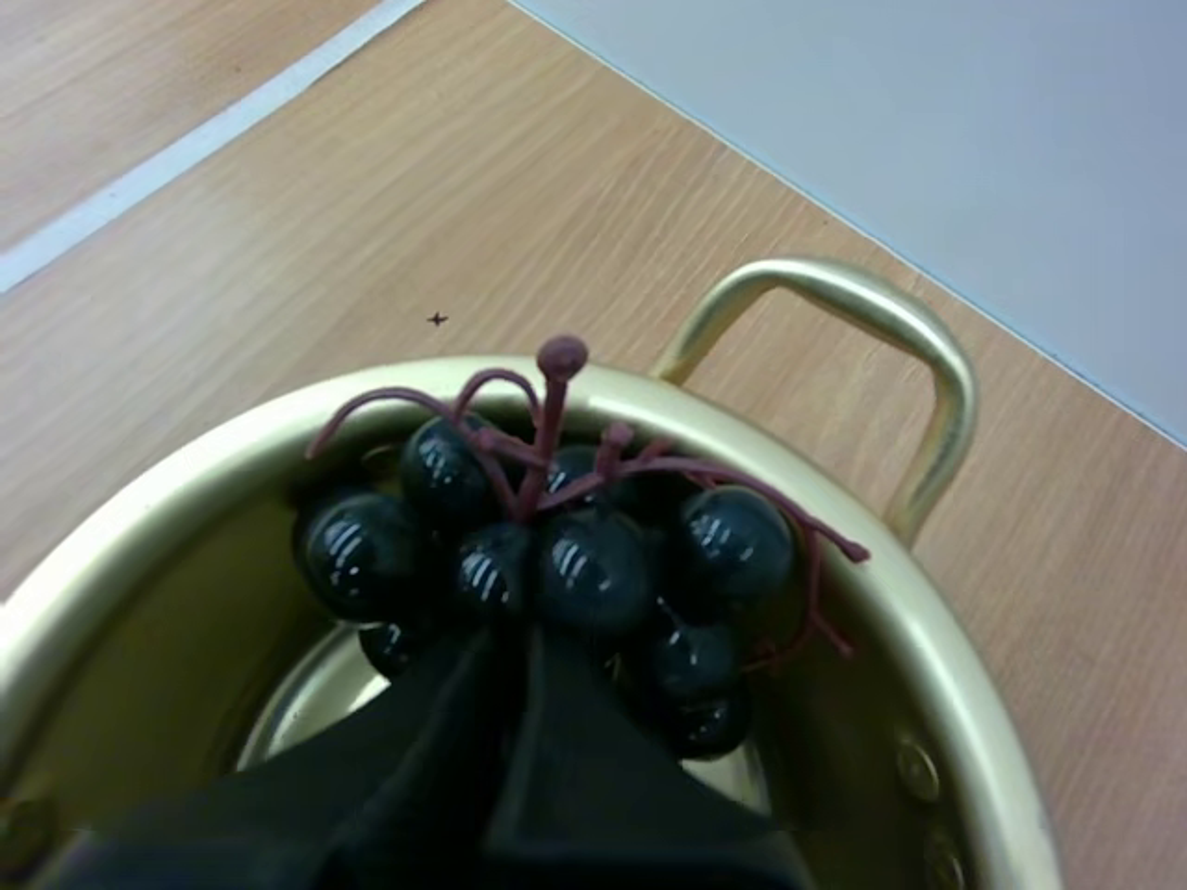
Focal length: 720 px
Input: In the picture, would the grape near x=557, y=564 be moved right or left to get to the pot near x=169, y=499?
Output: left
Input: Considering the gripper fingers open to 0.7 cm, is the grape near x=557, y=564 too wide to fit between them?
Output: yep
